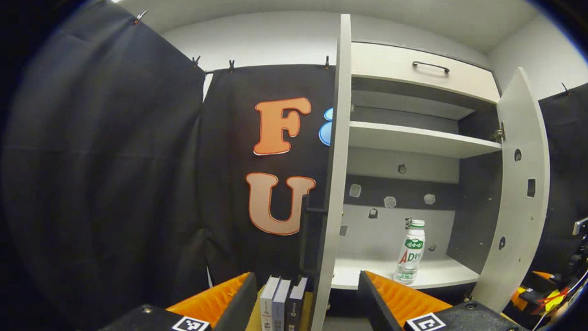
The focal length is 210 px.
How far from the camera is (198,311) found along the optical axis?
7.8cm

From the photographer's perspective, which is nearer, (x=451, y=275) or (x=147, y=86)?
(x=451, y=275)

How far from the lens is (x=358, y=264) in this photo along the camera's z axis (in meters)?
0.55

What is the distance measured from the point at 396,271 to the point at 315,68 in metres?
1.08

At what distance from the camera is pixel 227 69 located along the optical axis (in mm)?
1056

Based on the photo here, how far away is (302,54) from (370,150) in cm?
80.5

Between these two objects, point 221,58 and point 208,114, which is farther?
point 221,58

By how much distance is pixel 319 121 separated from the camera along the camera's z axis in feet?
2.99

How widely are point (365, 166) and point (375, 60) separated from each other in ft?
1.35

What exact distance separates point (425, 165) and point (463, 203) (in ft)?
0.74

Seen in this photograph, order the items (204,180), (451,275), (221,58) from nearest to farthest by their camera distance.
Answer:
(451,275), (204,180), (221,58)

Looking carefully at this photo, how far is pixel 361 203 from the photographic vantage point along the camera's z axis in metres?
0.70

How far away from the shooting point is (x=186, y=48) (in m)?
1.28

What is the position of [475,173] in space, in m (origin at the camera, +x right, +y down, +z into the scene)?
(0.621, 0.019, 0.514)

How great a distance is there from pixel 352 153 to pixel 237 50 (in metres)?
1.11

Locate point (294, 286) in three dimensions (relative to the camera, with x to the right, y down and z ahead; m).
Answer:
(-0.005, 0.416, 0.535)

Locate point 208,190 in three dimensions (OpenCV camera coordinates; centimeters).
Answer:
(-41.5, 12.9, 93.5)

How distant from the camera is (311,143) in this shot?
35.38 inches

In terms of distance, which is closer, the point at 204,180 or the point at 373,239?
the point at 373,239

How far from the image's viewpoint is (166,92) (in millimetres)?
766

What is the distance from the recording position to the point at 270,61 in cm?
110.1

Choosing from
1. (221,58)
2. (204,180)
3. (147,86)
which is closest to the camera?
(147,86)

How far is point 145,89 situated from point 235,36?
3.027 ft
